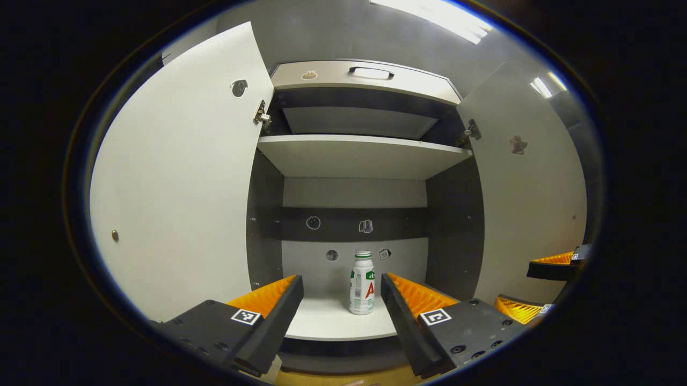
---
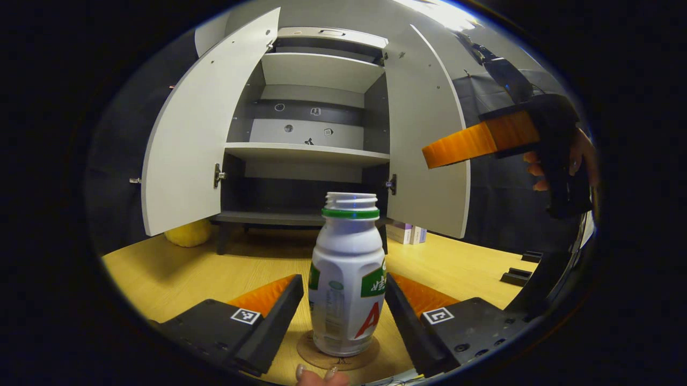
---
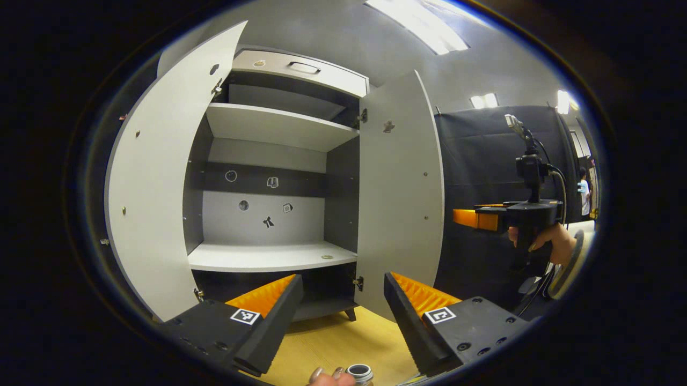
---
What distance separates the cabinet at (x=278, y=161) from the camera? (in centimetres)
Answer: The distance between the lens and the cabinet at (x=278, y=161) is 63.0 centimetres.
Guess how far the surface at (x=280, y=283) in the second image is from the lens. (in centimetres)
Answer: The camera sees the surface at (x=280, y=283) in the second image at a depth of 11.9 centimetres.
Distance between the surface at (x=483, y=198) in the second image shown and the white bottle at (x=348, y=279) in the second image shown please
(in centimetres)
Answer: The white bottle at (x=348, y=279) in the second image shown lies at a distance from the surface at (x=483, y=198) in the second image shown of about 109.1 centimetres.
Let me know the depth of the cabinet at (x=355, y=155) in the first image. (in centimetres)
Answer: In camera coordinates, the cabinet at (x=355, y=155) in the first image has a depth of 37.4 centimetres.
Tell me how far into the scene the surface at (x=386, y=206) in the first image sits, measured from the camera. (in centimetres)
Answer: Relative to the camera, the surface at (x=386, y=206) in the first image sits at a depth of 53.2 centimetres.
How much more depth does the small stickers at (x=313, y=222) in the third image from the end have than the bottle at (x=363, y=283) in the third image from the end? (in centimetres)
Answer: From the viewpoint, the small stickers at (x=313, y=222) in the third image from the end is farther than the bottle at (x=363, y=283) in the third image from the end by approximately 16.4 centimetres.
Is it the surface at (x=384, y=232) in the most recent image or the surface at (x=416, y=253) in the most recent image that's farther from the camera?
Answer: Of the surface at (x=384, y=232) in the most recent image and the surface at (x=416, y=253) in the most recent image, the more remote from the camera is the surface at (x=384, y=232) in the most recent image.
